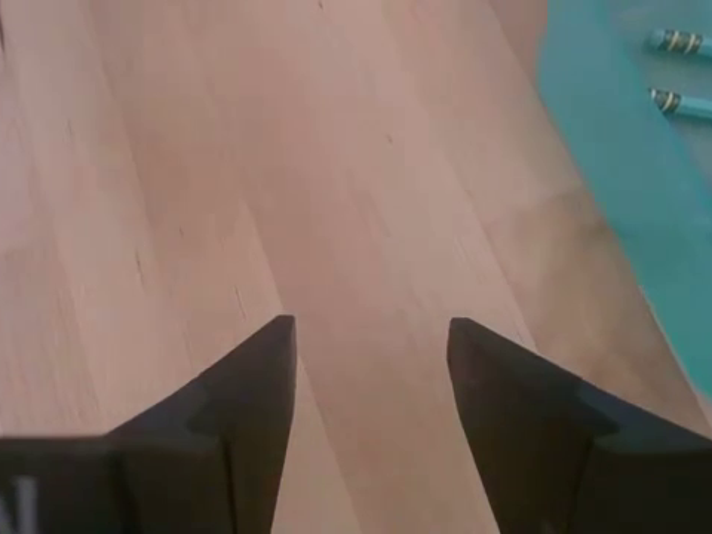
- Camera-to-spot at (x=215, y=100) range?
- about 235 millimeters
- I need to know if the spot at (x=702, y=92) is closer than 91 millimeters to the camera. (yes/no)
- no
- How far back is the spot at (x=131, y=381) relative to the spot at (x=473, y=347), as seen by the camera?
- about 117 millimeters
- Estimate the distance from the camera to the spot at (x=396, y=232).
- about 216 millimeters
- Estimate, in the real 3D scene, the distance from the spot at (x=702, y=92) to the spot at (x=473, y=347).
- about 203 millimeters
